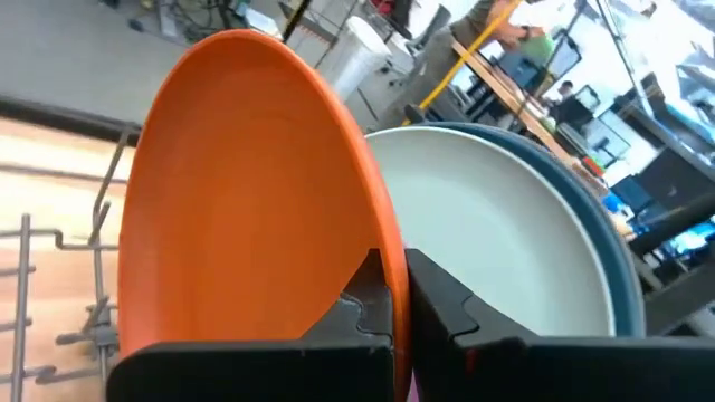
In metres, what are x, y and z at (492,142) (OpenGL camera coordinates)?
(0.098, 0.046, -0.269)

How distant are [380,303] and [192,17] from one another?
3.001m

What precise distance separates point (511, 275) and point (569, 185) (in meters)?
0.071

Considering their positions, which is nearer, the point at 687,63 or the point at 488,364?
the point at 488,364

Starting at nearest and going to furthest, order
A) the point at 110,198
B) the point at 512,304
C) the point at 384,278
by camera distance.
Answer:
the point at 384,278 < the point at 512,304 < the point at 110,198

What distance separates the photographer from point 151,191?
19.2cm

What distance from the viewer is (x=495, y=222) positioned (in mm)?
264

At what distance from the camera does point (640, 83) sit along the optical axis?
4.098 meters

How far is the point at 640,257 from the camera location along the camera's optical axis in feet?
2.912

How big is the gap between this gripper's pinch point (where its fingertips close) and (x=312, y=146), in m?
0.056

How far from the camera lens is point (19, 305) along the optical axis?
244 millimetres

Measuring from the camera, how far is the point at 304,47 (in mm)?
3283

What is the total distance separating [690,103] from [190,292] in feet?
17.650

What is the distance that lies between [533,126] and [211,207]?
217.3 centimetres

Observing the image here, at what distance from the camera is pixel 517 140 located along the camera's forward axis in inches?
10.32

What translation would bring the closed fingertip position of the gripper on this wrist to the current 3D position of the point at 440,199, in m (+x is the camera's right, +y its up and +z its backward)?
(0.053, 0.023, -0.175)

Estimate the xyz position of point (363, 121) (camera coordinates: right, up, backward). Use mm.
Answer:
(31, 765, -3321)

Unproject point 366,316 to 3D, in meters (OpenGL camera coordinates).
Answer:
(0.001, -0.020, -0.066)

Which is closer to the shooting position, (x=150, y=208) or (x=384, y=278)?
(x=384, y=278)

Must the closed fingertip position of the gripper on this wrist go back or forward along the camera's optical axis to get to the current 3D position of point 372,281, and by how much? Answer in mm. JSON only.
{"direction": "back", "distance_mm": 28}

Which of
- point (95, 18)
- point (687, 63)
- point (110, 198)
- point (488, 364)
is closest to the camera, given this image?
point (488, 364)

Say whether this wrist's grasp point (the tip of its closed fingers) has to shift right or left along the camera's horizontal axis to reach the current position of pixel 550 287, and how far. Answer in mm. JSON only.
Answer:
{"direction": "right", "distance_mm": 114}

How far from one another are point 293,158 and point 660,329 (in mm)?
509

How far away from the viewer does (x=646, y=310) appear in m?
0.446

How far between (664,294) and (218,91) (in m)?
0.553

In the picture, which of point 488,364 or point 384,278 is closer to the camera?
point 488,364

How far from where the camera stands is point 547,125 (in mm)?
2107
